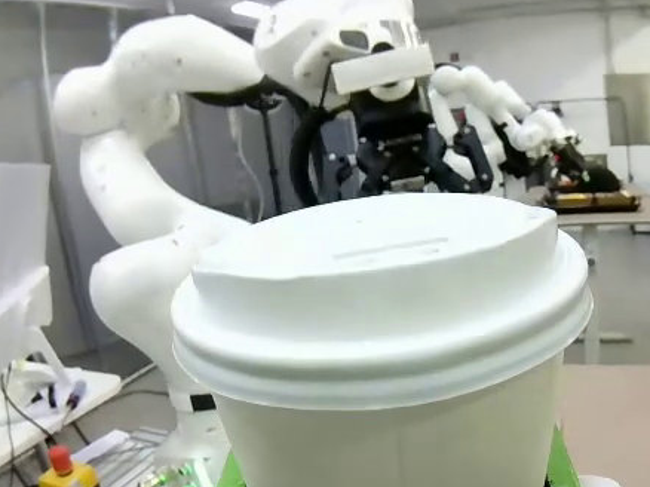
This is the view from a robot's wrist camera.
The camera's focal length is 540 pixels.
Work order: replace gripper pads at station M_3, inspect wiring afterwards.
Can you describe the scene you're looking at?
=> A lidded paper cup fills the foreground, with a jointed robot arm rising behind it. The setting looks like a lab or workshop, with another robot arm and a table in the background. At the lower left there is a red push button on a yellow base, next to a table with cables and small items on it.
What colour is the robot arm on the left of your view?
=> The robot arm on the left is white.
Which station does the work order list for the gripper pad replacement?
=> The work order lists station M_3.
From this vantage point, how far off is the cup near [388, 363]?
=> ~7 cm
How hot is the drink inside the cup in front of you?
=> Can't tell from a photo.
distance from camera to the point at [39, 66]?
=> ~330 cm
